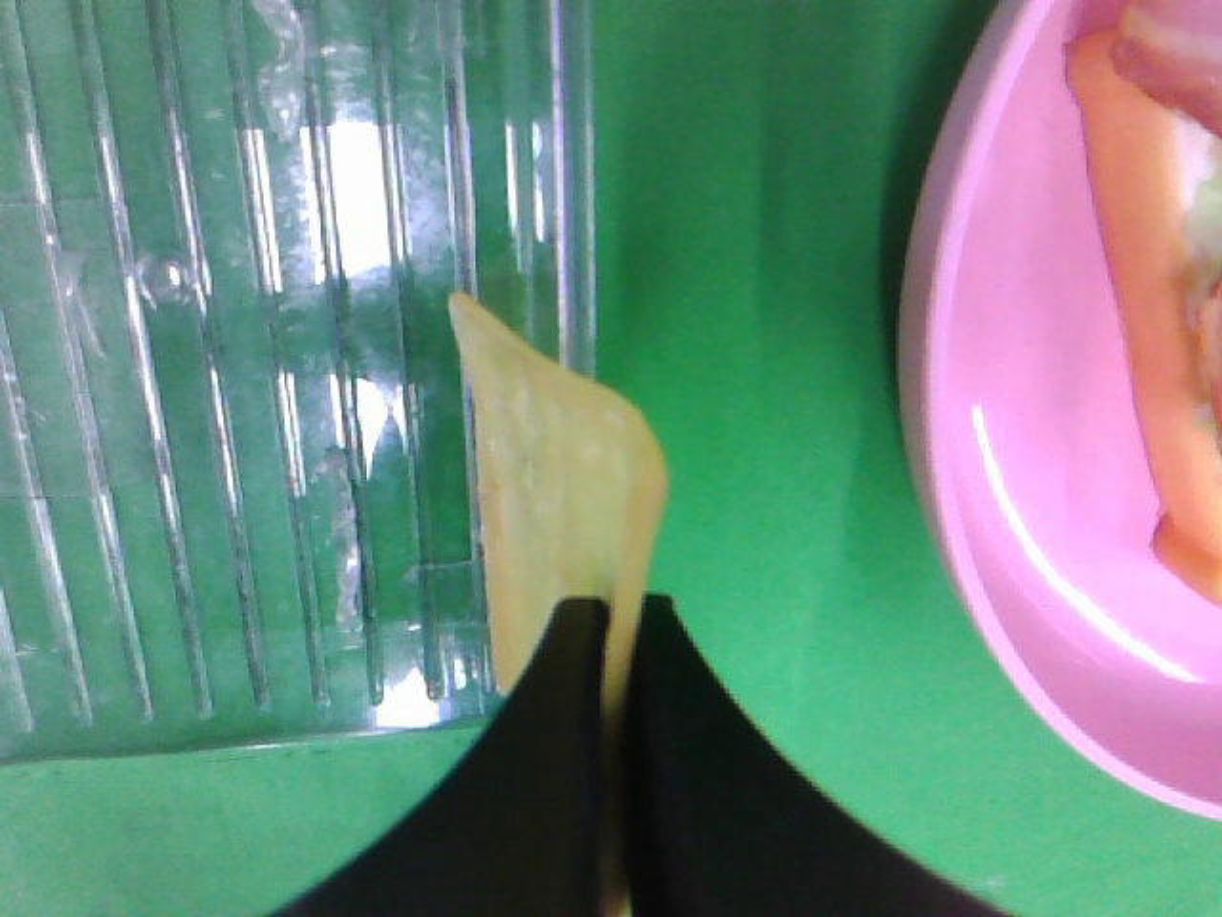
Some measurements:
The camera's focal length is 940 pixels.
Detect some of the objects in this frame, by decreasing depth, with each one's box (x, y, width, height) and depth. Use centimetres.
1. pink bowl: [899, 0, 323, 818], 18.2 cm
2. clear plastic tray: [0, 0, 594, 758], 15.7 cm
3. pink food piece: [1113, 0, 109, 136], 14.2 cm

